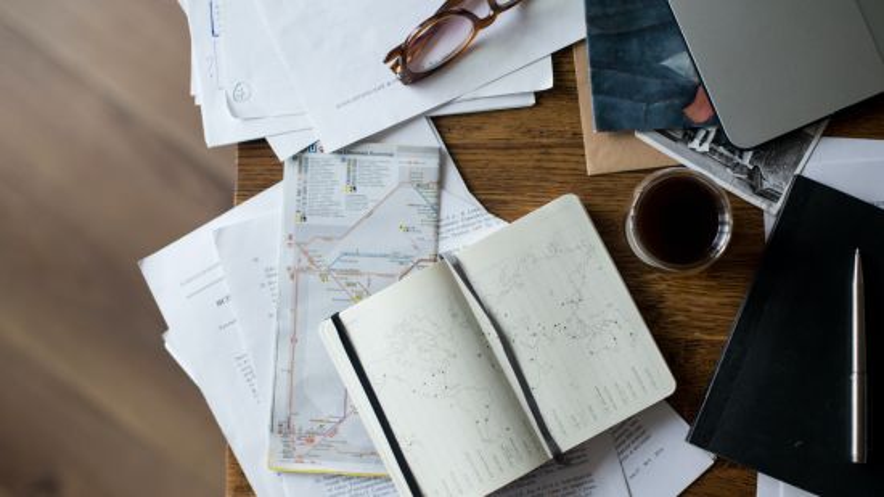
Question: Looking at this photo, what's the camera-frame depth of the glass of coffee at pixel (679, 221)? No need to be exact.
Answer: 68 cm

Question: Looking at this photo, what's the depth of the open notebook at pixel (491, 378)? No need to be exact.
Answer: 69 cm

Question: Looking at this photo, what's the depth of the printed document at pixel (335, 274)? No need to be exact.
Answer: 71 cm

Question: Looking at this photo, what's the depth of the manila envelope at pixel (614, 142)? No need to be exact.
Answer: 70 cm

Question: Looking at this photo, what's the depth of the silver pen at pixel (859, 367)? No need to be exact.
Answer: 68 cm

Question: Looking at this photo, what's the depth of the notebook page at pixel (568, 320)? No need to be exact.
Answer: 69 cm

